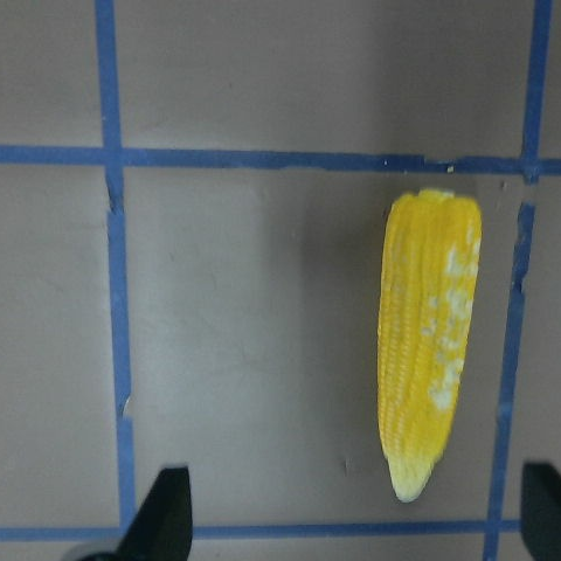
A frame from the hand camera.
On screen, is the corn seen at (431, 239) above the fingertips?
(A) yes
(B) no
A
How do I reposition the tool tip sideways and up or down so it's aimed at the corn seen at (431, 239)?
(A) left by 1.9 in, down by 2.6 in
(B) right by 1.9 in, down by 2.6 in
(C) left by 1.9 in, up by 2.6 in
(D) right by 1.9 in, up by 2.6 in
D
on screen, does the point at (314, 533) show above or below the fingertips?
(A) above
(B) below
B
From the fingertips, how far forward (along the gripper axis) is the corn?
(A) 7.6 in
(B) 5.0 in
B
